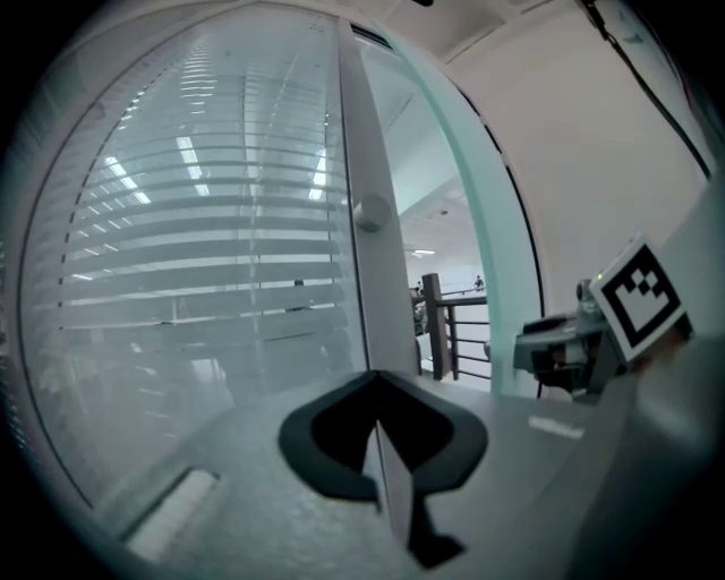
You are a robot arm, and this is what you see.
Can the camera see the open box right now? No.
does the camera sit more than 7.5 centimetres from pixel (377,173) Yes.
what is distance of the railing to the camera
No need to be exact. Tell me briefly. That's 164 centimetres.
Locate the small round knob with one point. (370,212)
